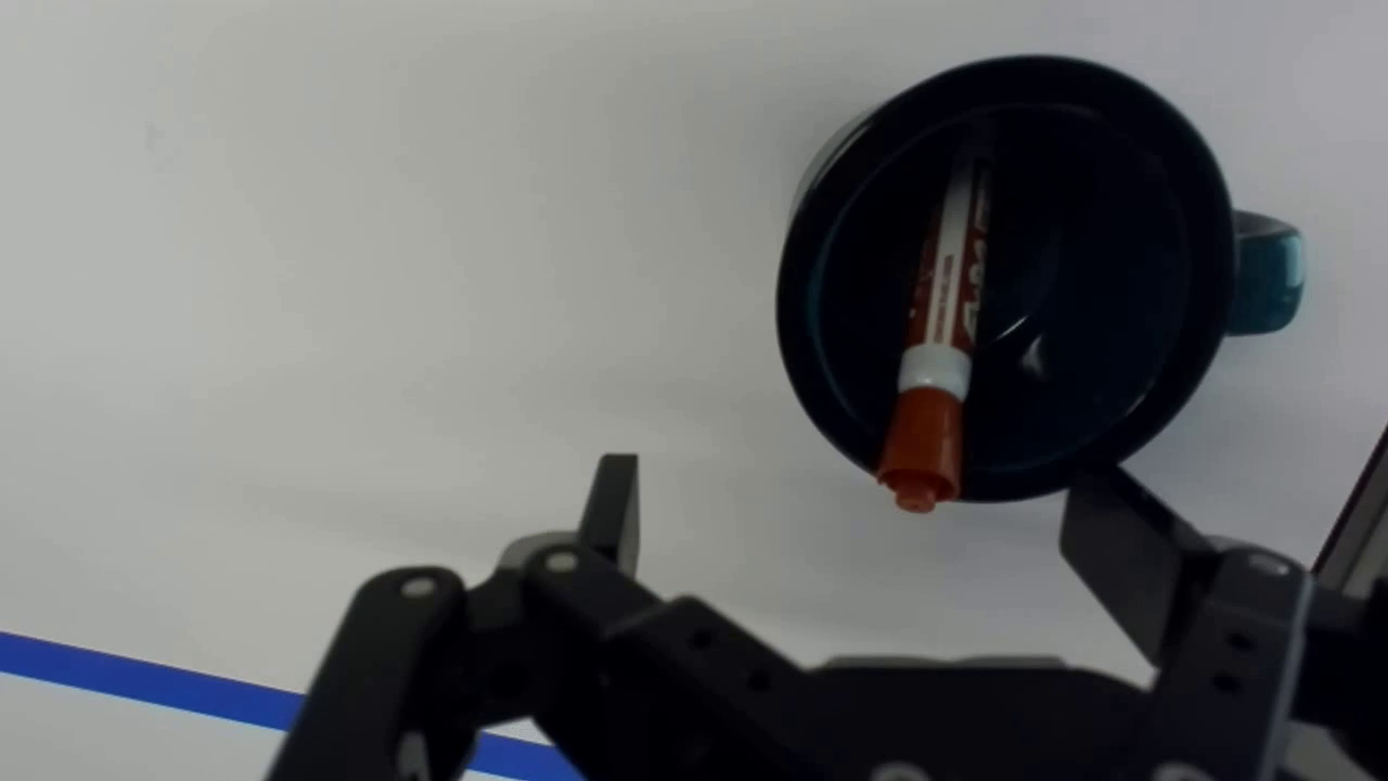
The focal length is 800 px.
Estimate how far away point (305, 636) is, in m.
0.35
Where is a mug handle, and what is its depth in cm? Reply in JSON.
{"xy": [1270, 280], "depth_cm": 18.9}
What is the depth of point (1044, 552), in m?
0.30
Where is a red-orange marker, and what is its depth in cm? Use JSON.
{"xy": [923, 451], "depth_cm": 18.2}
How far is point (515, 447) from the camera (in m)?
0.31
